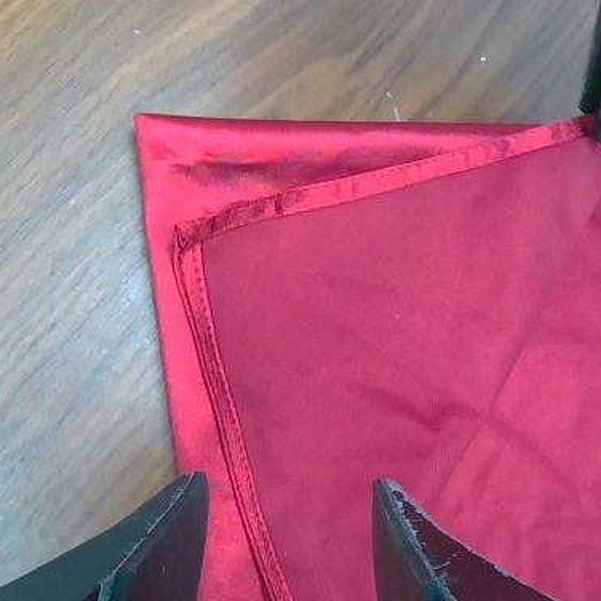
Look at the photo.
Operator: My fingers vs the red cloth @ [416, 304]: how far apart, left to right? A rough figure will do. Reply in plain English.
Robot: The left-right offset of the red cloth with respect to the end effector is 5 cm to the right.
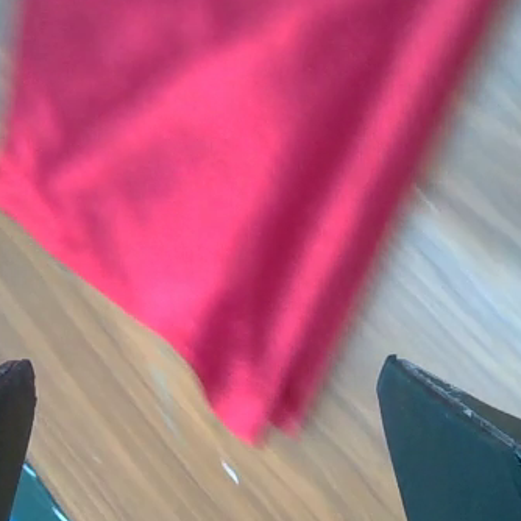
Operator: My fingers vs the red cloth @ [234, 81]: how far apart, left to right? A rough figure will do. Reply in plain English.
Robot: The left-right offset of the red cloth with respect to the end effector is 1 cm to the right.
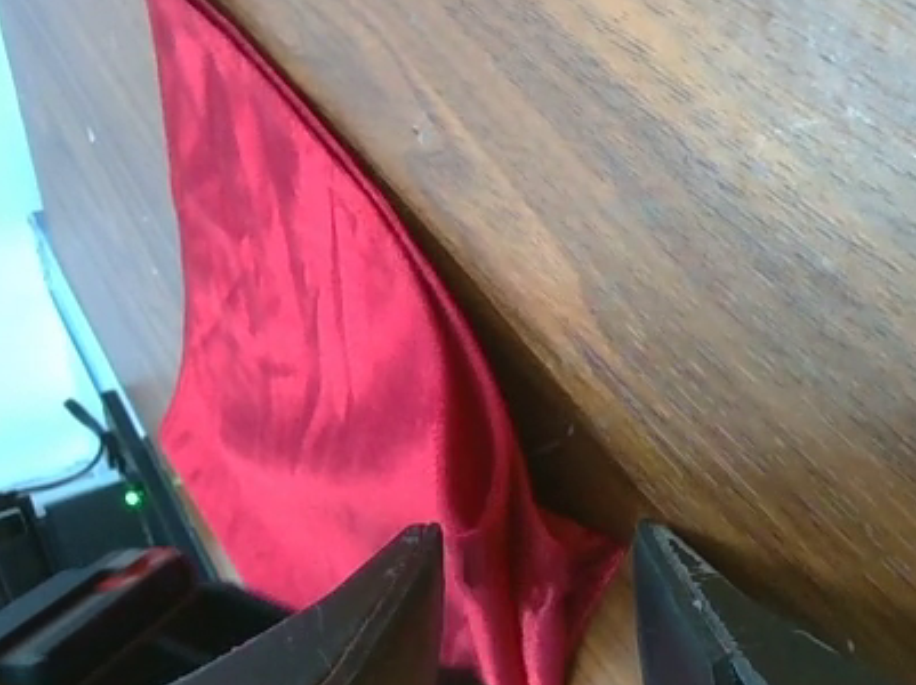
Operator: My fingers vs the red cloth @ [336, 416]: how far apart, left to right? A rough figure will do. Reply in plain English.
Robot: The left-right offset of the red cloth with respect to the end effector is 6 cm to the left.
